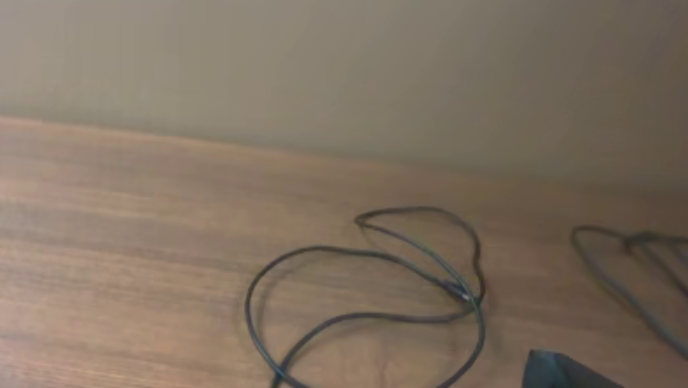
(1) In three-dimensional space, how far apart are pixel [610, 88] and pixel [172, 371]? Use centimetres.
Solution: 52.7
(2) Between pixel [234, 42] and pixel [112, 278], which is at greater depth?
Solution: pixel [234, 42]
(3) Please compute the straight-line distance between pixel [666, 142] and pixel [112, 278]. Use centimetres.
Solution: 58.8
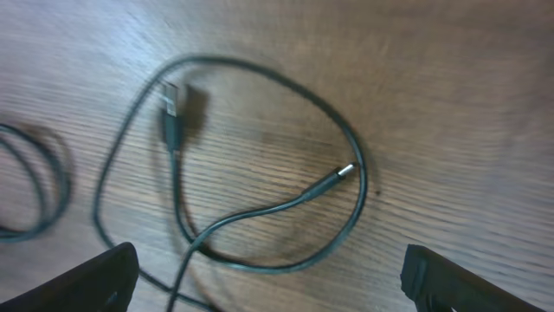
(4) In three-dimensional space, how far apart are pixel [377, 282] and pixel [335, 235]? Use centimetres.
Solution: 3.0
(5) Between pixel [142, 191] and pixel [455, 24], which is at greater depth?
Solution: pixel [142, 191]
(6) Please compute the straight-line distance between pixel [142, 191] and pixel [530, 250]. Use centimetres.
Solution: 18.3
